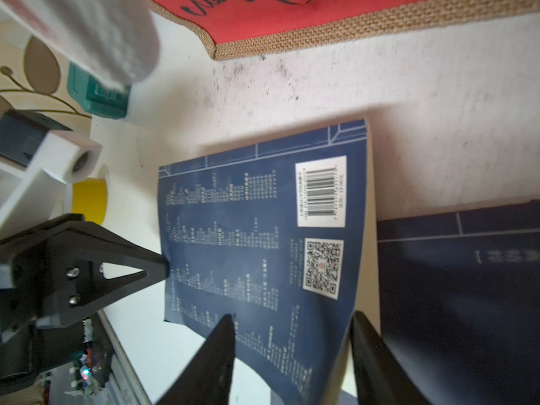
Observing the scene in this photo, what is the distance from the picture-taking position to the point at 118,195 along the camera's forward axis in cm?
41.2

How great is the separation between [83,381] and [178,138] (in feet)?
1.410

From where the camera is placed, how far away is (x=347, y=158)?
11.4 cm

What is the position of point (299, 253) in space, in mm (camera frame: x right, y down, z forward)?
(18, 27, 129)

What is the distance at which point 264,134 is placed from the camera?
176 mm

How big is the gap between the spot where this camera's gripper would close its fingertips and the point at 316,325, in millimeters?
29

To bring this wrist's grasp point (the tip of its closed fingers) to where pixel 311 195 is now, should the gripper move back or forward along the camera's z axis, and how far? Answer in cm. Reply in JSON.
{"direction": "forward", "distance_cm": 3.0}

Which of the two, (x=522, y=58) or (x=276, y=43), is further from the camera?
(x=276, y=43)

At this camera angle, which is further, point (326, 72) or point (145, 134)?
point (145, 134)

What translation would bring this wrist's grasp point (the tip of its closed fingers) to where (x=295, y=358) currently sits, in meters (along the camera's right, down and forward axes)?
(0.006, 0.032, 0.031)

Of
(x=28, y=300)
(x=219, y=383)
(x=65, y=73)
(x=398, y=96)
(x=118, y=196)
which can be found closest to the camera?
(x=219, y=383)

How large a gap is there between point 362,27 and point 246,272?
15.7 cm

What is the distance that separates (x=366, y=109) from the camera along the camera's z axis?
4.89 inches

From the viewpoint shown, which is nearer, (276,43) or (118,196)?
(276,43)

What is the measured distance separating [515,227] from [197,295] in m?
0.199

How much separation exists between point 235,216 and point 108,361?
0.385 metres

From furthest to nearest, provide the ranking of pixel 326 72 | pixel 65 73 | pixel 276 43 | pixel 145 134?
1. pixel 65 73
2. pixel 145 134
3. pixel 276 43
4. pixel 326 72

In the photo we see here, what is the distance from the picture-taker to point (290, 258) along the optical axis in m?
0.133

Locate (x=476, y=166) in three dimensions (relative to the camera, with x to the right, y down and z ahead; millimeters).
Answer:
(90, -14, 92)

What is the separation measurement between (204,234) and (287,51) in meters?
0.146

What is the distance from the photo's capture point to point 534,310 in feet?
0.250

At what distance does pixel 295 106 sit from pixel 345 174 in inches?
2.76

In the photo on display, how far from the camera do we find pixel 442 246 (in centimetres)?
9.4

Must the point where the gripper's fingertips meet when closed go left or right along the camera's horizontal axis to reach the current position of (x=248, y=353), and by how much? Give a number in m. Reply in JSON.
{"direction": "left", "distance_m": 0.021}

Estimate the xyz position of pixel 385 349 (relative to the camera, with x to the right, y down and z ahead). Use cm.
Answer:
(3.6, 4.3, 6.9)

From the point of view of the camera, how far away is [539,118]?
7.9cm

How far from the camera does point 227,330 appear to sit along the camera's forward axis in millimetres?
83
